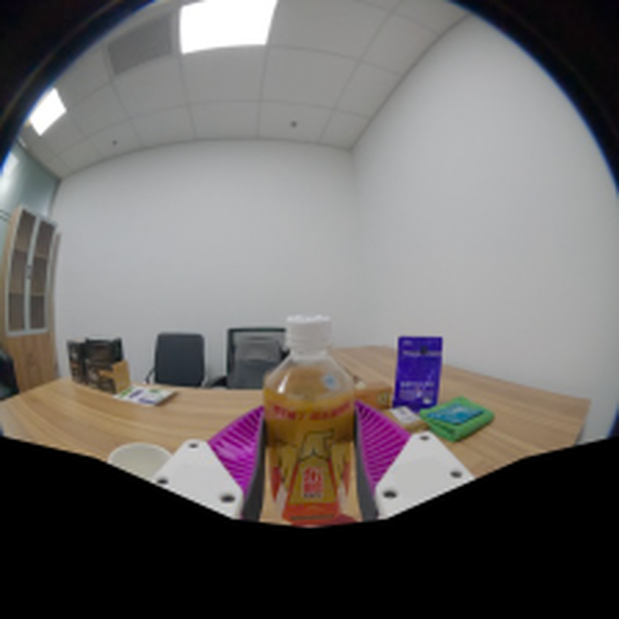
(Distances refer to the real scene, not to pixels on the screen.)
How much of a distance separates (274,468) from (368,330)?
5.949 feet

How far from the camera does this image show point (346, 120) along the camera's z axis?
1.538m

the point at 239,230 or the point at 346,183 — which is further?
the point at 346,183

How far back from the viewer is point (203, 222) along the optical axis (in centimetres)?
166.3

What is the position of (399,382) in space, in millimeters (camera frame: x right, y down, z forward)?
(222, 188, 560)

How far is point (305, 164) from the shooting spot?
74.12 inches

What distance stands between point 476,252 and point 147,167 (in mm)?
2510

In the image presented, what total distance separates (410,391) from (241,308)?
4.684 feet

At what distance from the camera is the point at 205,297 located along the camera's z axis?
1.669 metres

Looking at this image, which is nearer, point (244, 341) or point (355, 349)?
point (244, 341)

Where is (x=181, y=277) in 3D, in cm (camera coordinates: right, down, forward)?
(-97.7, -22.9, 162.0)

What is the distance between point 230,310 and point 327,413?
1.714 m

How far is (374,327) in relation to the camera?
5.802 feet

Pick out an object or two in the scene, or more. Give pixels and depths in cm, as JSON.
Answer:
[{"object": "purple box", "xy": [418, 371], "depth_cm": 54.3}]

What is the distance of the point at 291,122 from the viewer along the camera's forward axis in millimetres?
1581

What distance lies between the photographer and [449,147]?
819 mm

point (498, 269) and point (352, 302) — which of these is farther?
point (352, 302)

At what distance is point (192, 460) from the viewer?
0.245 feet
